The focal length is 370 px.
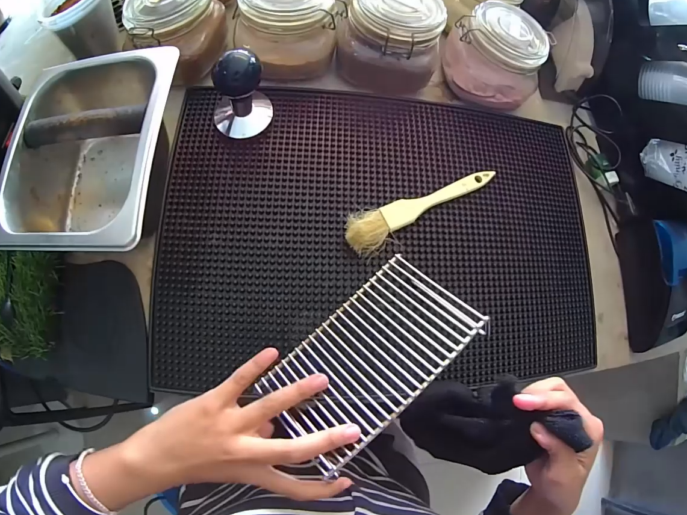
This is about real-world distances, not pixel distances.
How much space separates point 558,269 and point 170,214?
1.282ft

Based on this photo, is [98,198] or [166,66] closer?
[166,66]

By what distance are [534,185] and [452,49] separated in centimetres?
18.0

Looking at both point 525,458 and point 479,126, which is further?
point 479,126

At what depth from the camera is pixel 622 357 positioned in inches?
13.37

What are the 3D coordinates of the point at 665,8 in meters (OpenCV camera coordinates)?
(0.371, -0.287, 0.227)

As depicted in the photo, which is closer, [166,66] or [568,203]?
[166,66]

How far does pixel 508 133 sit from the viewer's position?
0.377 meters

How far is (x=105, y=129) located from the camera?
22.7cm

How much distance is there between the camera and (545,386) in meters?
0.213

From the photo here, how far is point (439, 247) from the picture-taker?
13.12 inches

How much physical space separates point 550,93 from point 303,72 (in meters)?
0.326

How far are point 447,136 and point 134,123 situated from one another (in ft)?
0.987

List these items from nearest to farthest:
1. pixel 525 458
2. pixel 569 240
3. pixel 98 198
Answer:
pixel 525 458 → pixel 98 198 → pixel 569 240

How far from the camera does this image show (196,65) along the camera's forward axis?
1.026 feet

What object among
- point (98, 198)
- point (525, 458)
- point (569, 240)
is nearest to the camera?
point (525, 458)

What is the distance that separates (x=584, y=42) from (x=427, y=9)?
0.239 metres

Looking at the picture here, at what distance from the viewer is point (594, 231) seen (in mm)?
364

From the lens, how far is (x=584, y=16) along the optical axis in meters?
0.330

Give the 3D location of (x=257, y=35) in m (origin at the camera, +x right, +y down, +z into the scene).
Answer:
(-0.087, -0.214, 0.306)

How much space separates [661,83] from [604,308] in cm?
28.3

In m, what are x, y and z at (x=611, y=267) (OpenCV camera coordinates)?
(0.321, 0.016, 0.361)

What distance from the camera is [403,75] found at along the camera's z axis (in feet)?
1.125
